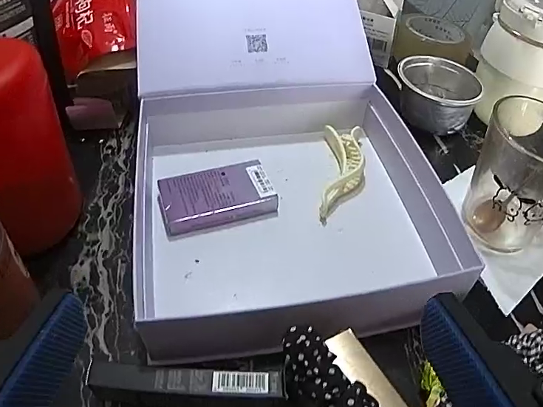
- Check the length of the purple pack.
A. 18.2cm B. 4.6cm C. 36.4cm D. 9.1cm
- D.
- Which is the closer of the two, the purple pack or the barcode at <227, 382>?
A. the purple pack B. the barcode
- B.
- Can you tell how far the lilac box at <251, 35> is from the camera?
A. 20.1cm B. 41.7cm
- B.
